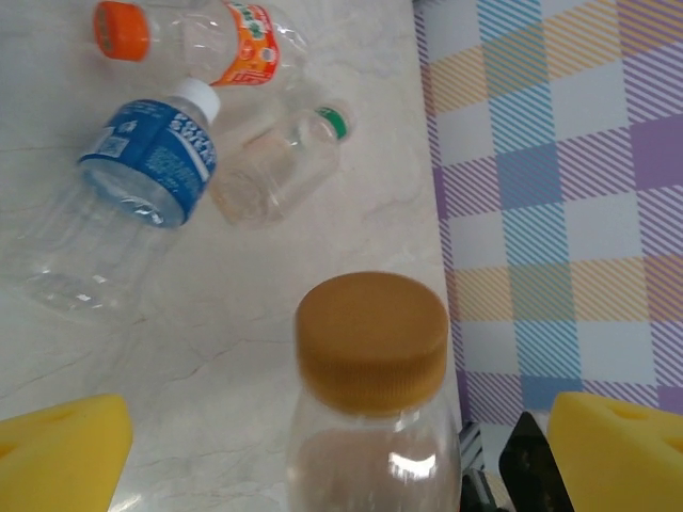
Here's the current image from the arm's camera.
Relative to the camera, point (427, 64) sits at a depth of 705 millimetres.
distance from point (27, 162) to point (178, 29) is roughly 117 millimetres
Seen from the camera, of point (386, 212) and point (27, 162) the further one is point (386, 212).
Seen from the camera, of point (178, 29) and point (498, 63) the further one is point (498, 63).
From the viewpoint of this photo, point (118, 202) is 242 millimetres away.
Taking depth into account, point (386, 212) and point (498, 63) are 327 millimetres apart.
